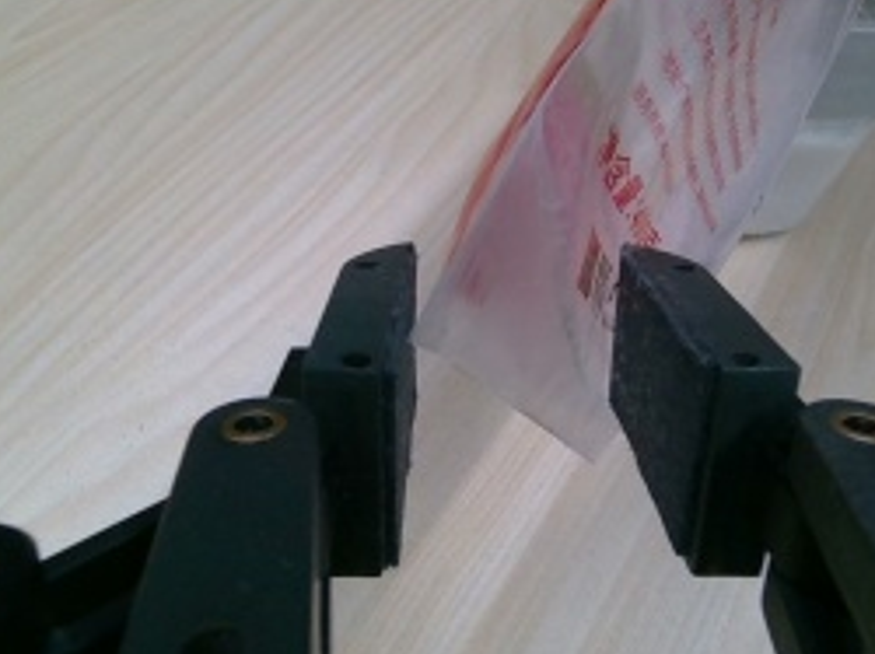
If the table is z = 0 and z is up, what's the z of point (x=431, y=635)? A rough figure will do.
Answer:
0 cm
